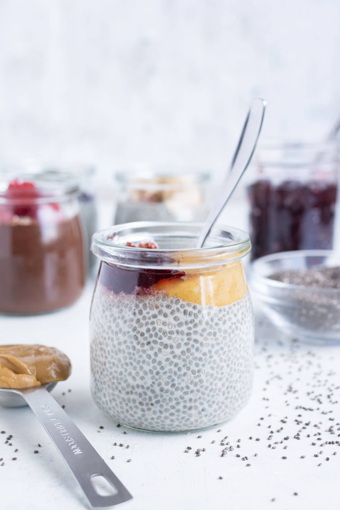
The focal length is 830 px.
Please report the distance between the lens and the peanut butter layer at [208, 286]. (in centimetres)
35.9 centimetres
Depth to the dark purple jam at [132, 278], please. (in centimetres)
35.9 centimetres
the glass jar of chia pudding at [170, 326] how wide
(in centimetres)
7.0 centimetres
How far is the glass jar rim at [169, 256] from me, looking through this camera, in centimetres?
35.1 centimetres
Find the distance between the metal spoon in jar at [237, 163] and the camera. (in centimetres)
37.1 centimetres
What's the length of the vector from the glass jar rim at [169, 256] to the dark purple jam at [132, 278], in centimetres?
2.0 centimetres
